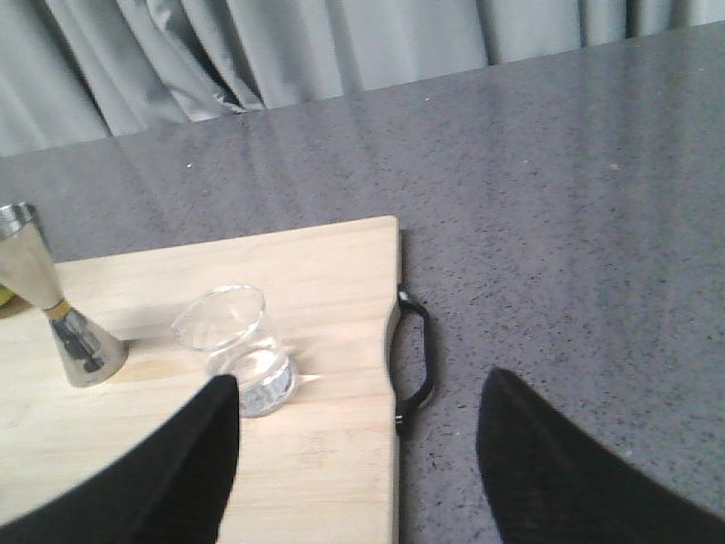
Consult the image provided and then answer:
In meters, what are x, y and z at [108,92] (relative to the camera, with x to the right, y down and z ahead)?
(-0.345, -0.224, 0.747)

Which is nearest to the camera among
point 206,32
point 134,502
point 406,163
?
point 134,502

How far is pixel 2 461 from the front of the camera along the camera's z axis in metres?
0.32

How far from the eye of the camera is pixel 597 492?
2.83 inches

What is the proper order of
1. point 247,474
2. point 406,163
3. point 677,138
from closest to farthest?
point 247,474, point 677,138, point 406,163

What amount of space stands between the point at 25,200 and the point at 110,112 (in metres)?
0.17

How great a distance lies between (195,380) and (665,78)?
0.52m

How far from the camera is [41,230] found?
12.67 inches

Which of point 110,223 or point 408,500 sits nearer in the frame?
point 408,500

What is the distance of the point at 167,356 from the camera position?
366 mm

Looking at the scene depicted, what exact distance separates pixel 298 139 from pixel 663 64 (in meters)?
0.40

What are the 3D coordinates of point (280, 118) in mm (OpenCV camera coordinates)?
(-110, -180, 706)

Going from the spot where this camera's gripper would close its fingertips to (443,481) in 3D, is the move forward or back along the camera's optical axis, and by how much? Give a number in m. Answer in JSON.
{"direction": "forward", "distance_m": 0.157}

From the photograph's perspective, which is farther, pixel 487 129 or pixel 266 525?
pixel 487 129

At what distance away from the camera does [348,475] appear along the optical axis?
10.50 inches

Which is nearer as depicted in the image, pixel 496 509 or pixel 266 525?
pixel 496 509

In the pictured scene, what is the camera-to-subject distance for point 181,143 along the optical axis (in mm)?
712

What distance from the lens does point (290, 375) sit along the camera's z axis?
32.1 cm

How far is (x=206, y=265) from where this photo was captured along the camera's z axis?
442 millimetres

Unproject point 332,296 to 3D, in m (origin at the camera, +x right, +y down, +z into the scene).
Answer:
(-0.023, 0.025, 0.376)

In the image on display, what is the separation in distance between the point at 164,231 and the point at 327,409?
31.4cm

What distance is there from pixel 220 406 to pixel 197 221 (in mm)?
469

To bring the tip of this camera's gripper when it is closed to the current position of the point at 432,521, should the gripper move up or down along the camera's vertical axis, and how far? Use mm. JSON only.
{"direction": "down", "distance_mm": 89}

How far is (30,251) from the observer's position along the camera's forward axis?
0.31 m

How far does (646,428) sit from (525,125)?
0.35 metres

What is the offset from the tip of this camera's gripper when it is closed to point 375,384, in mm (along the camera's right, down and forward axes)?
(4, 37, 190)

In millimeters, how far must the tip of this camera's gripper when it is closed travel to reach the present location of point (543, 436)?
41
